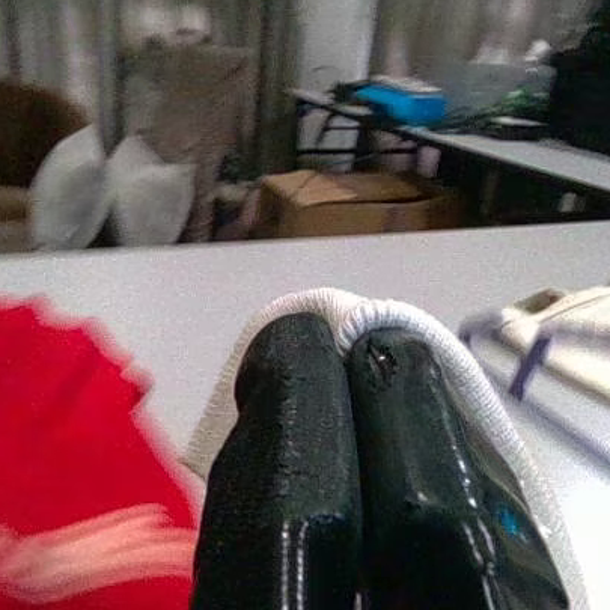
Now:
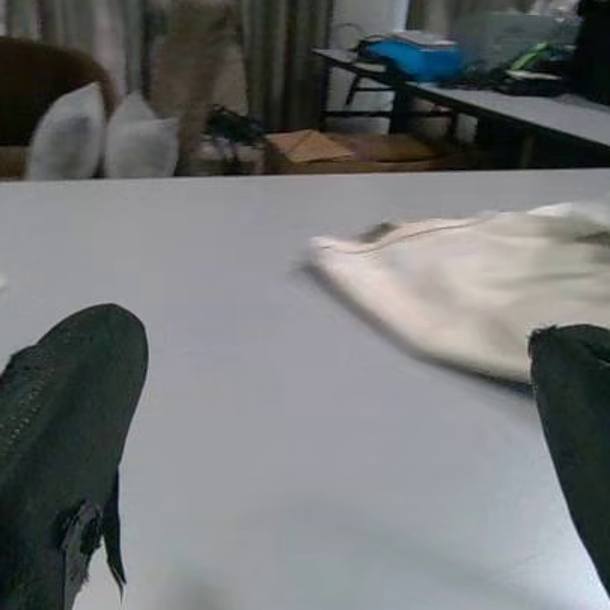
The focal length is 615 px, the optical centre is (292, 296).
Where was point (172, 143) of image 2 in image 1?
[186, 189]
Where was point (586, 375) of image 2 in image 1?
on the gripper
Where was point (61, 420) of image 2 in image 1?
on the gripper
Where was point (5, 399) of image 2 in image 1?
on the gripper
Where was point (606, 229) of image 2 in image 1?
out of view
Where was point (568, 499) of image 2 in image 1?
on the gripper
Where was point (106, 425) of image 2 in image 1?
on the gripper
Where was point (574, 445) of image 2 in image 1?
on the gripper
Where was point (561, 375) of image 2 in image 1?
on the gripper
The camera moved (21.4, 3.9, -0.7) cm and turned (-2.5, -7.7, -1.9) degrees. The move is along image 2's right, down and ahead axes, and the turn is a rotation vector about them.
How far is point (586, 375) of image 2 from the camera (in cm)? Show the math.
Match in image 1: it moves with the camera, so can't triangulate
Estimated depth ≈ 8.6 cm
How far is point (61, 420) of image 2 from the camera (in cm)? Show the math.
Match in image 1: it moves with the camera, so can't triangulate
Estimated depth ≈ 6.8 cm
